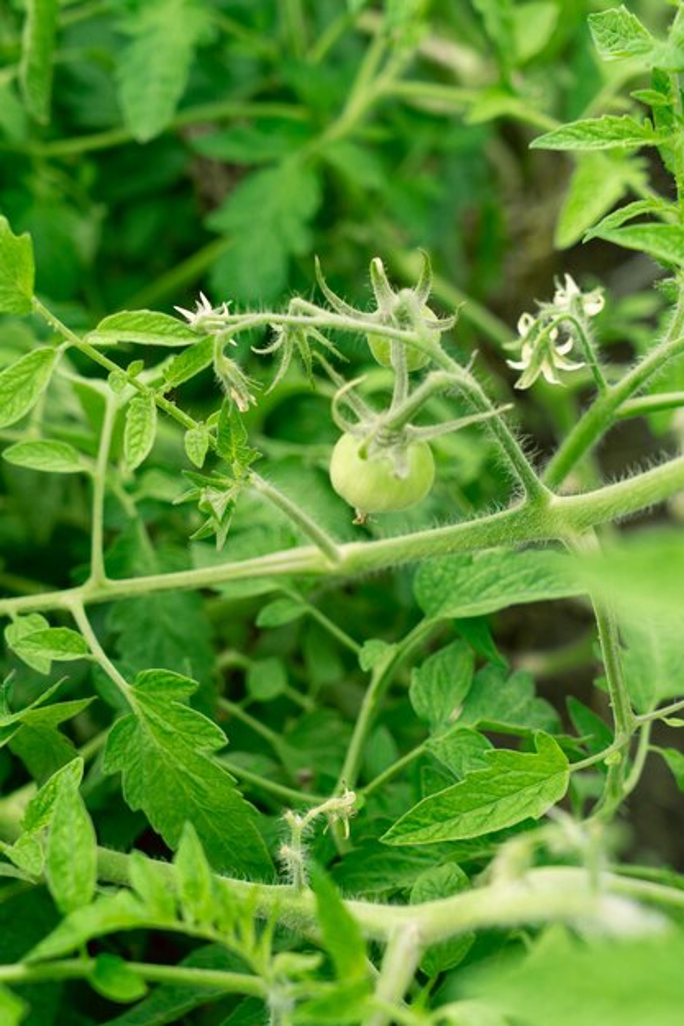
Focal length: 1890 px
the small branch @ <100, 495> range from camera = 18 in.
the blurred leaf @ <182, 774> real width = 1 in.
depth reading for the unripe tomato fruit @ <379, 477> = 15 in.
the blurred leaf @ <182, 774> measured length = 2 in.
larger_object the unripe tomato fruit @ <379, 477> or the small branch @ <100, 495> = The small branch.
